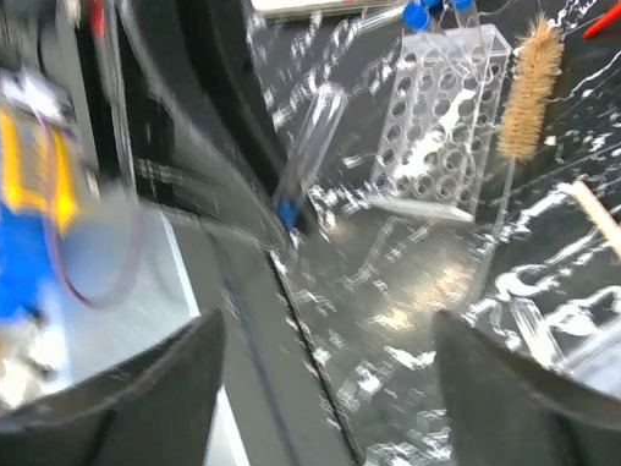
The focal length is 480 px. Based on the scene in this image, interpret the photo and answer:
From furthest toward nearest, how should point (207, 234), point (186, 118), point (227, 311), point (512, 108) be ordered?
point (207, 234), point (227, 311), point (512, 108), point (186, 118)

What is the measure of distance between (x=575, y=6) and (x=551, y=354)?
23.5cm

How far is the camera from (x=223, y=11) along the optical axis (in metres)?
0.208

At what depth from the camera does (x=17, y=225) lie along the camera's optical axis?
2.820 ft

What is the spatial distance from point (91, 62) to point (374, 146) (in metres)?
0.264

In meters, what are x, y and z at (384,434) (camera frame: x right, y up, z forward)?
(0.058, -0.158, 0.364)

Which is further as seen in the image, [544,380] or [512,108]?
[512,108]

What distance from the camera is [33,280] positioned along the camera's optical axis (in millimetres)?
864

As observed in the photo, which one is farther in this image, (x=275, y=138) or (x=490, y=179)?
(x=490, y=179)

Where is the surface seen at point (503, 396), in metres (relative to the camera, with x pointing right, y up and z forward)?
(0.035, -0.030, 0.084)

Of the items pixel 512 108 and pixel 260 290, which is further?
pixel 260 290

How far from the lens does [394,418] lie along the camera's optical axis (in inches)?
14.19

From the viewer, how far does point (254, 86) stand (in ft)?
0.731

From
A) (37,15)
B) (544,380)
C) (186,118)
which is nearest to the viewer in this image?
(544,380)

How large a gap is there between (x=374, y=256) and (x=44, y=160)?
30.13 inches

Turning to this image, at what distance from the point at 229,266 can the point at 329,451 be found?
0.223 metres

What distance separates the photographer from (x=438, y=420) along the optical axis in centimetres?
33.6

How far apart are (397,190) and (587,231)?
0.149m

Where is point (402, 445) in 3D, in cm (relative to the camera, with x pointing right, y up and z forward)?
(7.0, -16.1, 35.1)

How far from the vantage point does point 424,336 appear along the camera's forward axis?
0.356m

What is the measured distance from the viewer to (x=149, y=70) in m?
0.188

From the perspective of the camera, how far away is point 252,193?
0.687 ft

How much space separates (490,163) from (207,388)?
28.5cm
